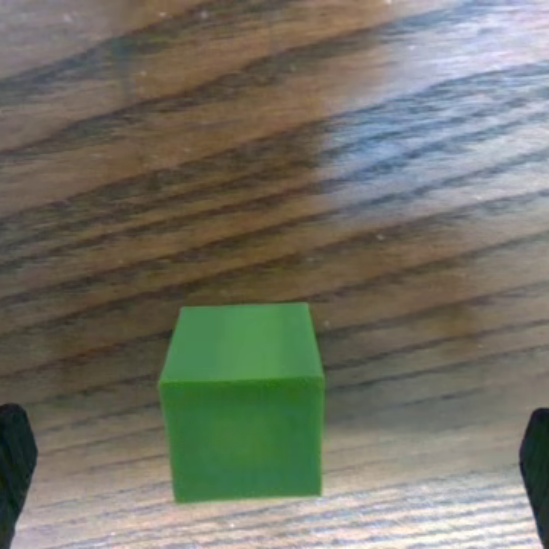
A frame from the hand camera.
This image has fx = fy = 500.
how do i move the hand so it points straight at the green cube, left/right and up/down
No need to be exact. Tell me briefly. Jog 1 cm to the left and 2 cm up.
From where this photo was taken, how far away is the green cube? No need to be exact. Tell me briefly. Roughly 8 cm.
